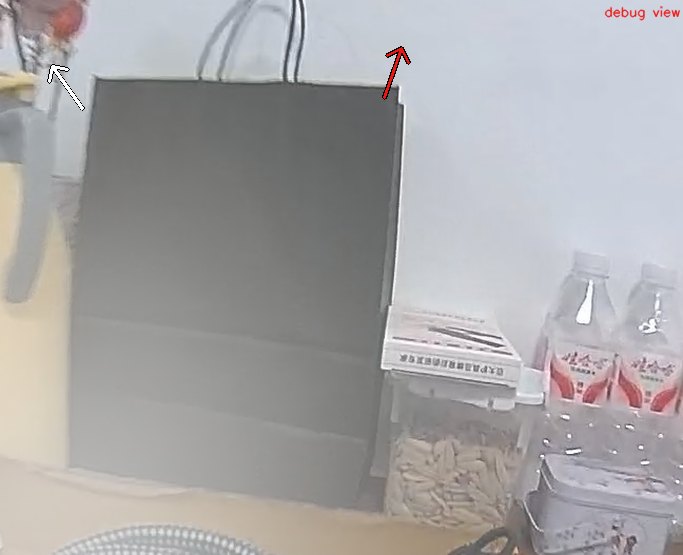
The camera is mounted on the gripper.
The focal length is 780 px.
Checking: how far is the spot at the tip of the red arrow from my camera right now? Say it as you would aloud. twenty-seven inches
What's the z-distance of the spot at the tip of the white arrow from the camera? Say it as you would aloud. nineteen inches
